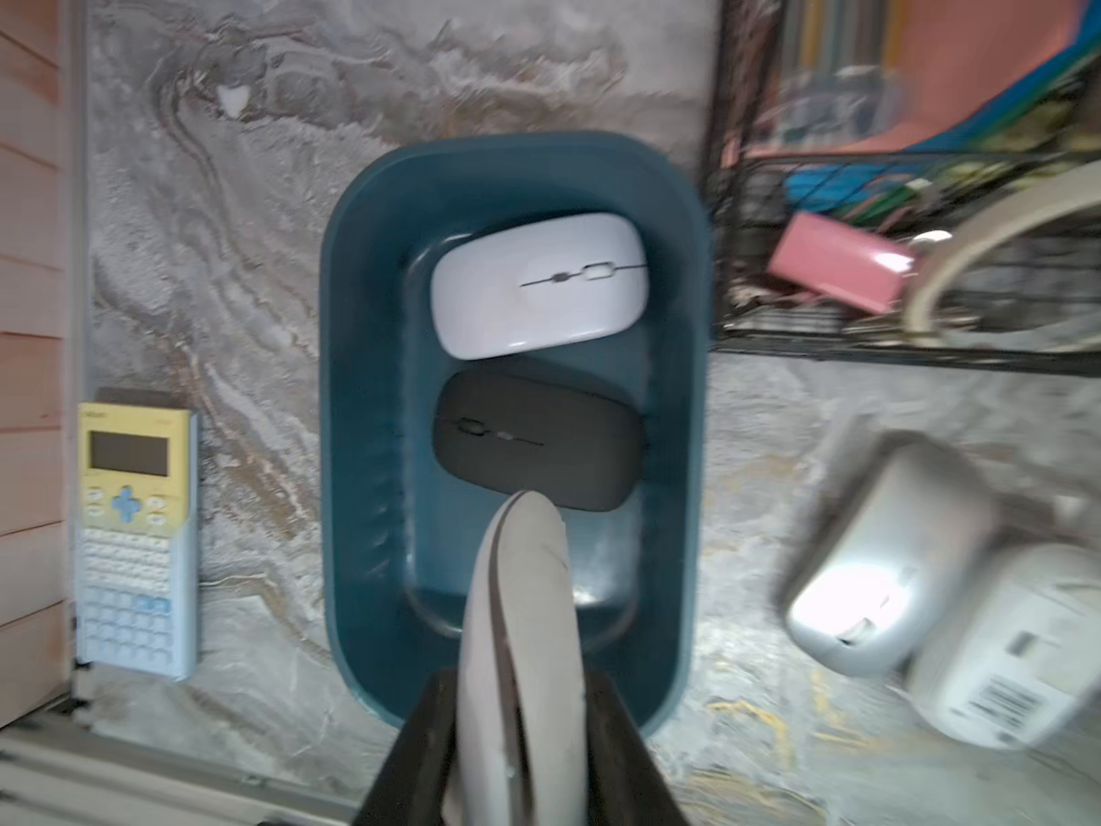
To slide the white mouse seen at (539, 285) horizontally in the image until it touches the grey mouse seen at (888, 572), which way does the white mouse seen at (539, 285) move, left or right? right
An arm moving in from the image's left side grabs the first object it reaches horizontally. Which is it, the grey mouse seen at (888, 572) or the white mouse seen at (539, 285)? the white mouse
